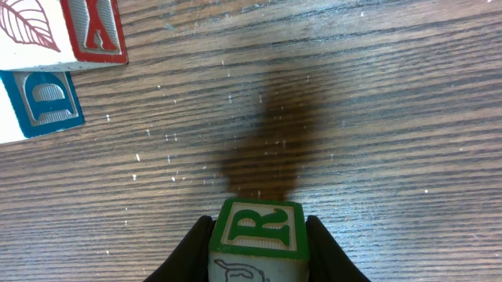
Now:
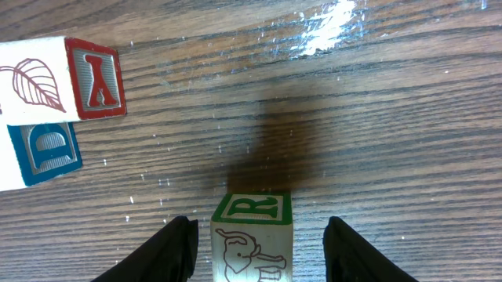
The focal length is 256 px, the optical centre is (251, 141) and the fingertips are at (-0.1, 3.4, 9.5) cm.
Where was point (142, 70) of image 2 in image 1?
[143, 12]
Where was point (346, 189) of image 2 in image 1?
[366, 140]
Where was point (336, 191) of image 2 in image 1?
[355, 142]
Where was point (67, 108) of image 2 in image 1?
[62, 47]
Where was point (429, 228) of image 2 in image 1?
[455, 180]
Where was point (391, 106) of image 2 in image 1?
[421, 45]
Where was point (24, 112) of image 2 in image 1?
[15, 53]
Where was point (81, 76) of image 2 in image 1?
[74, 12]
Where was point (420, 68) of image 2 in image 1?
out of view
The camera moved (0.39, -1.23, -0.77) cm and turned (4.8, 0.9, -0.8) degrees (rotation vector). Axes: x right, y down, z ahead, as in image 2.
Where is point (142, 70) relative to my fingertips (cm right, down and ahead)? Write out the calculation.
Match in image 1: (143, 12)
Lens distortion: small
Without the rotation = (143, 12) rotated by (-4.8, -0.9, 0.8) degrees = (144, 36)
Parallax in y = 36 − 70 = -34 px
Pixels from centre = 36 − 141 = -105 px
Depth = (focal length × move down − pixels from centre × move ahead) ÷ parallax = (256 × (-1.23) − (-105) × (-0.77)) ÷ (-34) = (-314.88 − 80.85) ÷ (-34) = -395.73 ÷ (-34) = 11.6 cm
Right of the camera = (x − centre x) × depth ÷ focal length = (142 − 251) × 11.6 ÷ 256 = -4.9 cm
Down from the camera = (y − centre y) × depth ÷ focal length = (70 − 141) × 11.6 ÷ 256 = -3.2 cm
From the fingertips = (right, down, depth) − fingertips = (-4.9, -3.2, 11.6) − (-0.1, 3.4, 9.5) = (-4.8, -6.6, 2.1) cm
Between the fingers? no
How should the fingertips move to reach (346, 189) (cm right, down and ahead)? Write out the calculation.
Match in image 1: (366, 140)
Lens distortion: small
Without the rotation = (366, 140) rotated by (-4.8, -0.9, 0.8) degrees = (361, 163)
Parallax in y = 163 − 189 = -26 px
Pixels from centre = 163 − 141 = 22 px
Depth = (focal length × move down − pixels from centre × move ahead) ÷ parallax = (256 × (-1.23) − 22 × (-0.77)) ÷ (-26) = (-314.88 − (-16.94)) ÷ (-26) = -297.94 ÷ (-26) = 11.5 cm
Right of the camera = (x − centre x) × depth ÷ focal length = (346 − 251) × 11.5 ÷ 256 = 4.3 cm
Down from the camera = (y − centre y) × depth ÷ focal length = (189 − 141) × 11.5 ÷ 256 = 2.2 cm
From the fingertips = (right, down, depth) − fingertips = (4.3, 2.2, 11.5) − (-0.1, 3.4, 9.5) = (4.4, -1.2, 2.0) cm
Between the fingers? no
